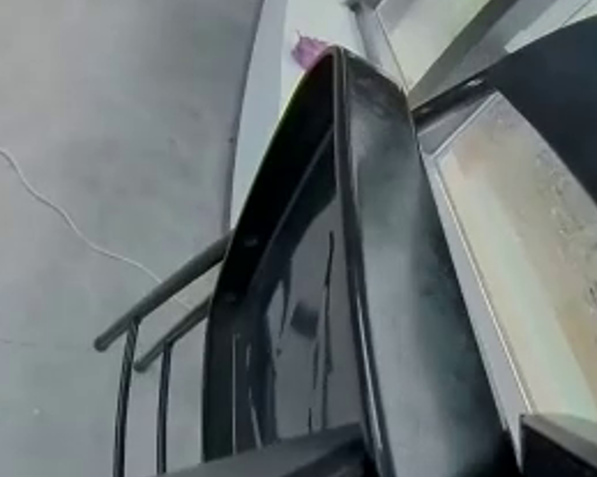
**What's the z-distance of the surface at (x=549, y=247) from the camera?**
Approx. 485 mm.

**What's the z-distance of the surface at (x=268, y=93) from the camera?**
Approx. 829 mm.

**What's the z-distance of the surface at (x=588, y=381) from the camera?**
Approx. 375 mm.

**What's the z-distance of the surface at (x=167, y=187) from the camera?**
Approx. 958 mm.

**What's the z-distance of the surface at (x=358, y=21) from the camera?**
Approx. 1246 mm.

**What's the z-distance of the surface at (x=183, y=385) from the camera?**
Approx. 706 mm.

